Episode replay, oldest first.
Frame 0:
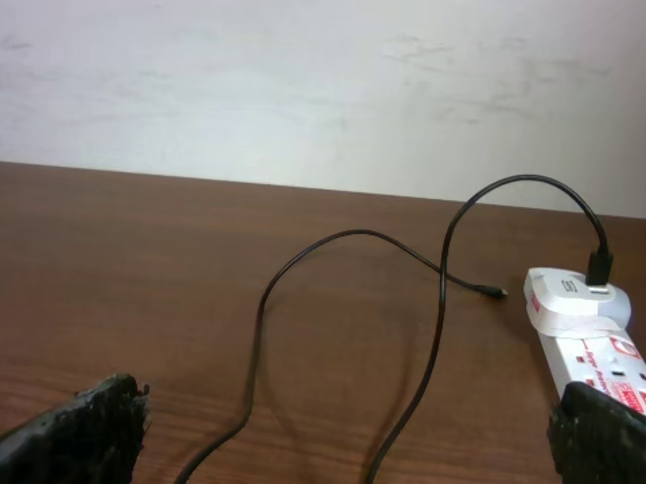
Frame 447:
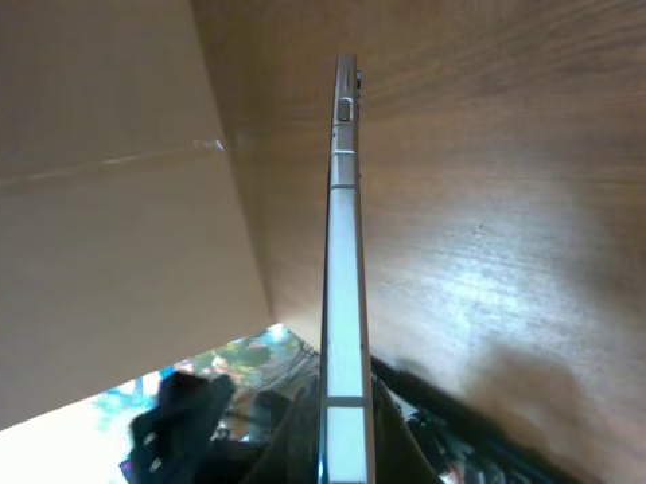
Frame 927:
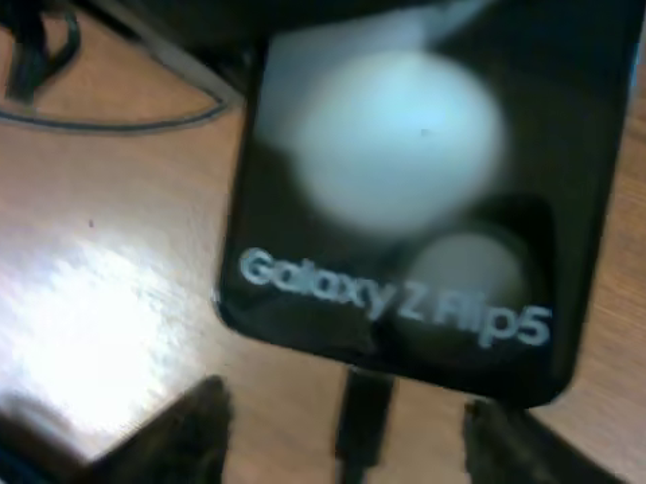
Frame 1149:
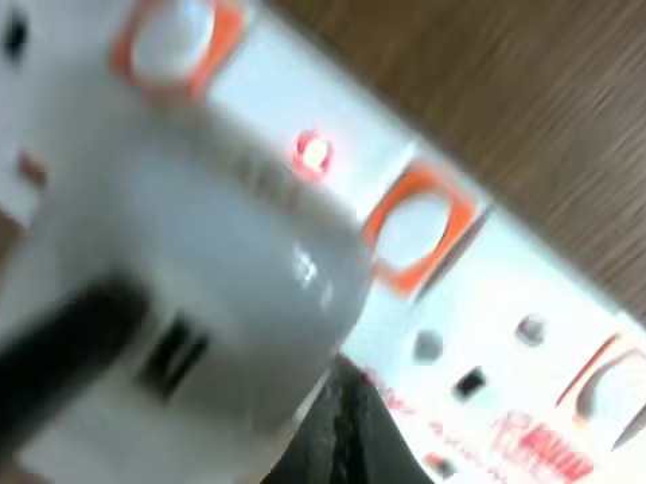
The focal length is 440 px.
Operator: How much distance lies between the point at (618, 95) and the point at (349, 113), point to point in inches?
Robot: 2.4 inches
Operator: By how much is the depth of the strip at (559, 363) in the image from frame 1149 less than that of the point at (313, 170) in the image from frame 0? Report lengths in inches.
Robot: 21.4 inches
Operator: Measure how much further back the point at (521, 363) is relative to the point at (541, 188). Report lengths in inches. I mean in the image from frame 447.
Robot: 2.5 inches
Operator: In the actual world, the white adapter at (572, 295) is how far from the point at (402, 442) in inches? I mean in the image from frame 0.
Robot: 6.7 inches
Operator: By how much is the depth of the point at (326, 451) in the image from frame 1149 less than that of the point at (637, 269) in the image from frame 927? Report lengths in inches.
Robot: 5.3 inches
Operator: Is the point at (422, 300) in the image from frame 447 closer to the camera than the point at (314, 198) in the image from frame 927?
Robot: Nope
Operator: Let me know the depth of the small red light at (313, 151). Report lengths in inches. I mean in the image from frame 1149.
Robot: 3.2 inches
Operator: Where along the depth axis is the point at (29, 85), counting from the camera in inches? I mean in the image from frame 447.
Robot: 29.8 inches
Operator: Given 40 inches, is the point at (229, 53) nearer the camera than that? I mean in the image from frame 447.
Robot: Yep
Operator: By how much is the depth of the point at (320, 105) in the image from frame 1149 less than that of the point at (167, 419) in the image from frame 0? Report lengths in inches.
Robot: 8.6 inches
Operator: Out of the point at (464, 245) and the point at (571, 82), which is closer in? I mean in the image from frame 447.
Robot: The point at (571, 82)
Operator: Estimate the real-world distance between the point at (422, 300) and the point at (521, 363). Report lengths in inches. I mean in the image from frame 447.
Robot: 4.8 inches
